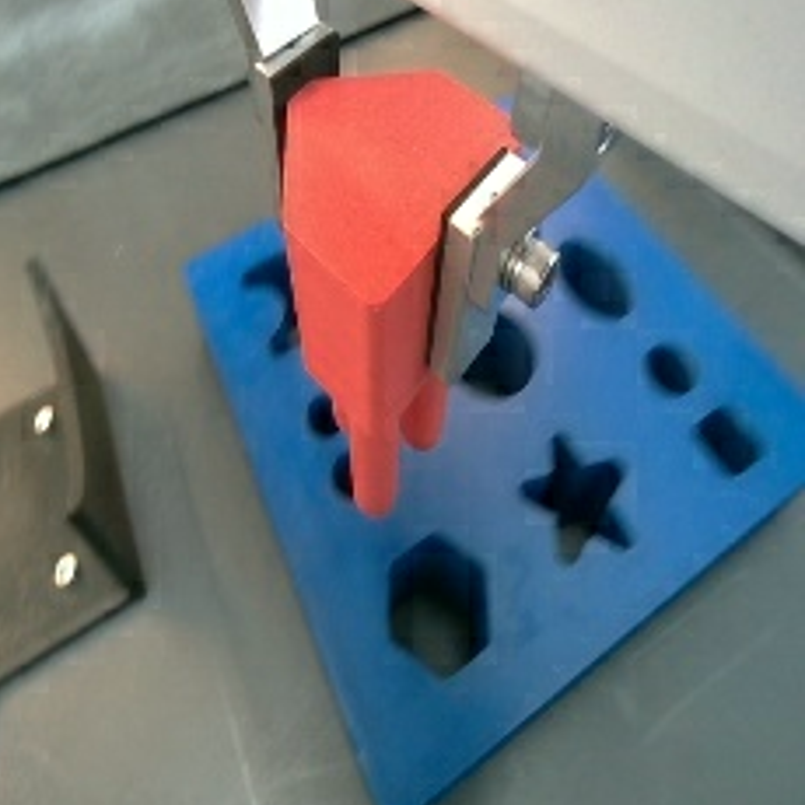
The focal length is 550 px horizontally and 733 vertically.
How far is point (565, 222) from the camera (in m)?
0.30
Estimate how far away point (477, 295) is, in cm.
11.2
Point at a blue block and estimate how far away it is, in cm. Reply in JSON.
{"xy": [614, 439], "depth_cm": 23.7}
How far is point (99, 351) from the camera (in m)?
0.34
